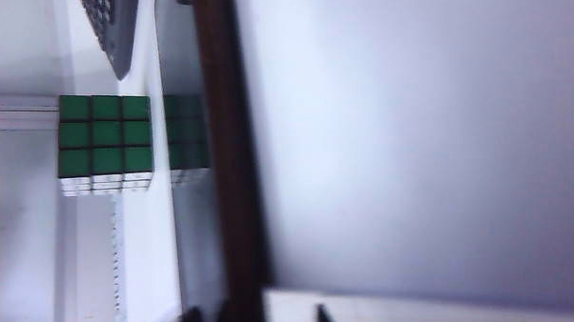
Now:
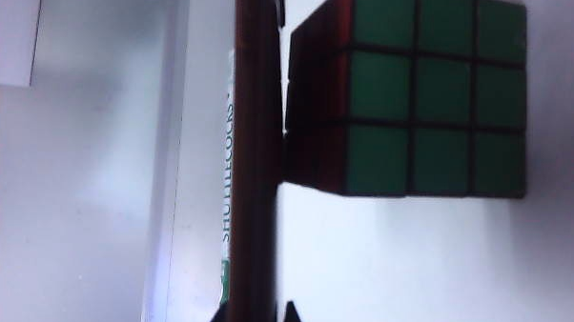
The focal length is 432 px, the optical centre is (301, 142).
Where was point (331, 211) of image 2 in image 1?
[141, 234]
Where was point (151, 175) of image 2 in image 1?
[52, 279]
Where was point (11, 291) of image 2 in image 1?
out of view
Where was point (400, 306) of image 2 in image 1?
[152, 258]
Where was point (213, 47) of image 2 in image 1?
hidden
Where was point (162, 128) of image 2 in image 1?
[59, 235]
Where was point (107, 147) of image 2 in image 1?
[11, 261]
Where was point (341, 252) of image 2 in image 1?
[143, 255]
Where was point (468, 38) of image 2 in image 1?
[117, 112]
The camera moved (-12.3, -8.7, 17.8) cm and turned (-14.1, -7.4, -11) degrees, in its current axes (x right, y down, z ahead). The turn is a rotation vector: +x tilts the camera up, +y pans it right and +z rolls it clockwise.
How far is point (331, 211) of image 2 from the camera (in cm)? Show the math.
Same point in image 1: (141, 234)
Lens distortion: small
Without the rotation = (141, 234) rotated by (14.1, 7.4, 11) degrees = (200, 100)
Parallax in x = 200 - 331 = -131 px
Pixels from centre = 200 - 301 = -101 px
Depth = (focal length · move right - pixels from centre · move ahead) / parallax = (432 · (-12.3) - (-101) · 17.8) / (-131) = (-5313.6 - (-1797.8)) / (-131) = -3515.8 / (-131) = 26.8 cm
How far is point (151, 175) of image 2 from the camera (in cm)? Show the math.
Same point in image 1: (52, 279)
Lens distortion: small
Without the rotation = (52, 279) rotated by (14.1, 7.4, 11) degrees = (118, 124)
Parallax in y = 124 - 175 = -51 px
Pixels from centre = 124 - 142 = -18 px
Depth = (focal length · move down - pixels from centre · move ahead) / parallax = (432 · (-8.7) - (-18) · 17.8) / (-51) = (-3758.4 - (-320.4)) / (-51) = -3438 / (-51) = 67.4 cm
